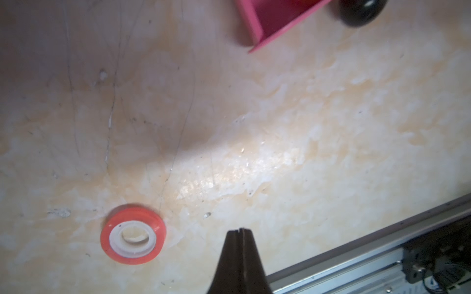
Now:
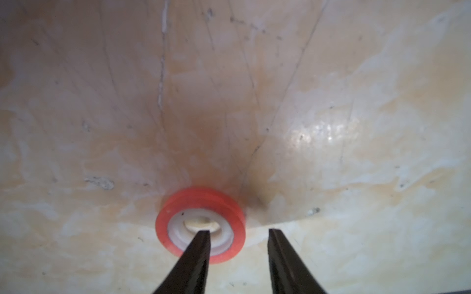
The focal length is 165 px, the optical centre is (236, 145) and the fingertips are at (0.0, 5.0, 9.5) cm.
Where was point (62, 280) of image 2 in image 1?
out of view
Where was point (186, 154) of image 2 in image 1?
[123, 187]
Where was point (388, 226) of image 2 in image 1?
[253, 219]
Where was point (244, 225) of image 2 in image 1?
[164, 230]
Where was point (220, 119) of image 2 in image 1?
[143, 166]
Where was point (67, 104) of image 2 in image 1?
[43, 164]
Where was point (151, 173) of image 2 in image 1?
[99, 202]
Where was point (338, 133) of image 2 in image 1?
[208, 169]
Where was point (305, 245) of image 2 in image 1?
[208, 239]
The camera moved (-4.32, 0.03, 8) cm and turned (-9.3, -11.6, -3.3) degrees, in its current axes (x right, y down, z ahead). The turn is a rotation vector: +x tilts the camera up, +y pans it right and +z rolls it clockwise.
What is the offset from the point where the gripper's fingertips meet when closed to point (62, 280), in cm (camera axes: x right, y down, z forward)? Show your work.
Match in image 1: out of view, so can't triangulate
Depth ~ 13.9 cm
Right of the camera ~ -14.8 cm
Down from the camera ~ 10.7 cm
From the fingertips = (right, down, depth) - fingertips = (-14.8, 10.7, 13.9) - (0.0, 5.0, 9.5) = (-14.8, 5.7, 4.4) cm
Between the fingers? no
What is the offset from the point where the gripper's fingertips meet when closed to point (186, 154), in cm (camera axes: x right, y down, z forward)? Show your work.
Match in image 1: (123, 187)
Lens distortion: small
Corrected for the turn = (123, 187) rotated by (9.3, 11.6, 3.3) degrees = (167, 152)
Parallax in x = 167 - 186 = -19 px
Pixels from centre = 167 - 236 = -69 px
Depth = (focal length * move right - pixels from centre * move ahead) / parallax = (165 * (-4.32) - (-69) * 8) / (-19) = (-712.8 - (-552)) / (-19) = -160.8 / (-19) = 8.5 cm
Right of the camera = (x - centre x) * depth / focal length = (186 - 236) * 8.5 / 165 = -2.6 cm
Down from the camera = (y - centre y) * depth / focal length = (154 - 145) * 8.5 / 165 = 0.5 cm
From the fingertips = (right, down, depth) - fingertips = (-2.6, 0.5, 8.5) - (0.0, 5.0, 9.5) = (-2.6, -4.5, -1.0) cm
Between the fingers? no
